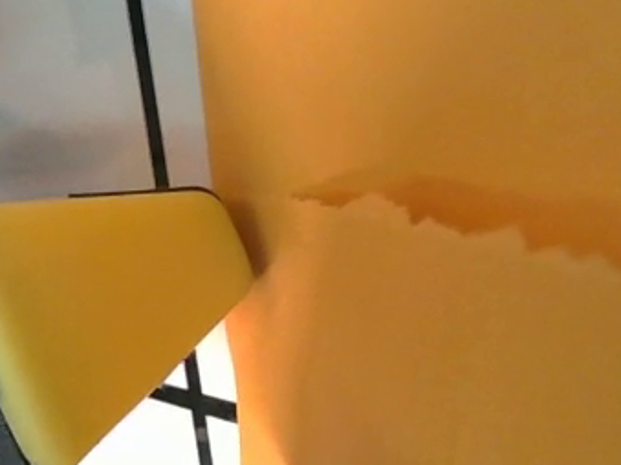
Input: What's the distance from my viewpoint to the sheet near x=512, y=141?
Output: 79mm
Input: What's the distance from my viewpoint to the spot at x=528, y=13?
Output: 76mm
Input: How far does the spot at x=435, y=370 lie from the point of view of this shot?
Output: 89mm
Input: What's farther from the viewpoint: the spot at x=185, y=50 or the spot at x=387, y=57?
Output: the spot at x=185, y=50
